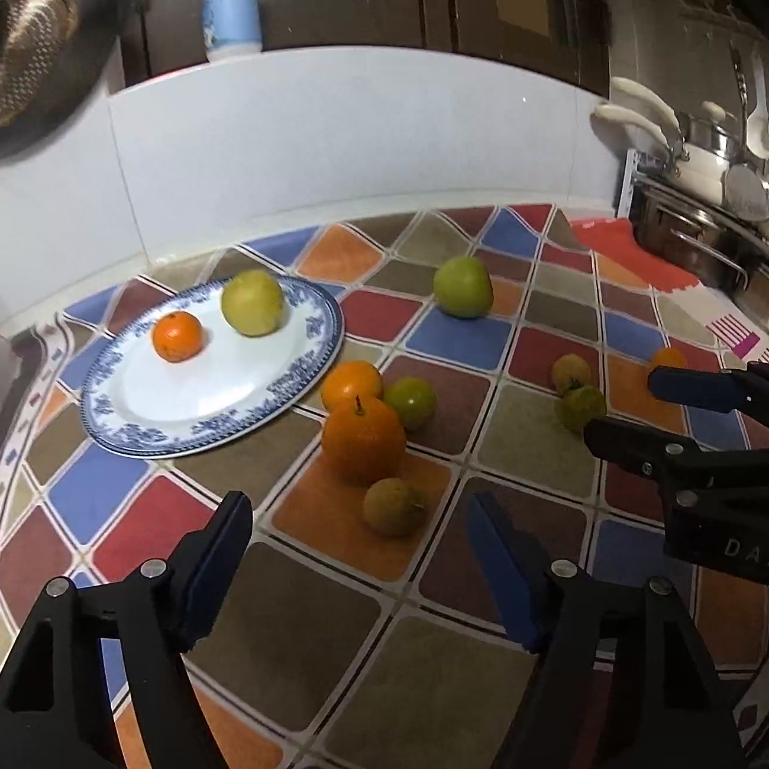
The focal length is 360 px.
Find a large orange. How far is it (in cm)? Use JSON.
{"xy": [363, 433], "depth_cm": 16.1}
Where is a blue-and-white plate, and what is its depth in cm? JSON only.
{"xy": [143, 404], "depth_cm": 22.7}
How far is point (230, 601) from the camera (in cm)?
13.6
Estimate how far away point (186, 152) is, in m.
0.266
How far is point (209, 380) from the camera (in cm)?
24.0
